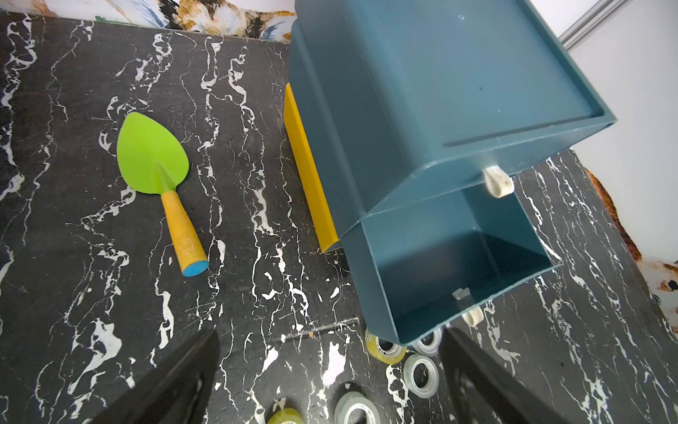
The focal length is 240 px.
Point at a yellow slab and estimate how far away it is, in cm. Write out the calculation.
Position in the image: (316, 200)
Endpoints: (285, 96), (330, 247)
Size in pixels = √((330 - 285)² + (247 - 96)²) = 158 px
True size ≈ 19.7 cm
Depth = focal length · true size / size in pixels = 240 · 19.7 / 158 = 29.9 cm
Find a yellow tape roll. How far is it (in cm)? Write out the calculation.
Position in the image: (389, 357)
Endpoints: (365, 341), (402, 358)
Size in pixels = √((402 - 365)² + (358 - 341)²) = 41 px
True size ≈ 4.6 cm
Depth = focal length · true size / size in pixels = 240 · 4.6 / 41 = 26.9 cm
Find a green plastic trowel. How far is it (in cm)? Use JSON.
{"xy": [152, 155], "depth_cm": 29.5}
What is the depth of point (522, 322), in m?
0.357
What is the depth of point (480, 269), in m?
0.282
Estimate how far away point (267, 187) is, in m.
0.327
